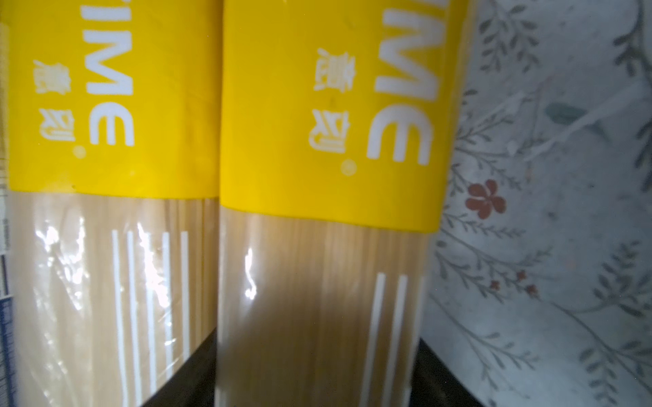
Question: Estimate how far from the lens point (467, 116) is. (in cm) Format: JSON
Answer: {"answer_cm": 8.5}

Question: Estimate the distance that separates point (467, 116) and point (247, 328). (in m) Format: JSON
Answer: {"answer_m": 0.100}

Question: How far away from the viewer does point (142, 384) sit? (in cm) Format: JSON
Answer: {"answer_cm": 8.1}

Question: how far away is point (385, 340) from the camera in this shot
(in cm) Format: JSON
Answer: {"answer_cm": 6.3}

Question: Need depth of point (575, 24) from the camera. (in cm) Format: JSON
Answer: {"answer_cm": 7.8}

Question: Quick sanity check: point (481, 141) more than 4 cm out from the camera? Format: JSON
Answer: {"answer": true}

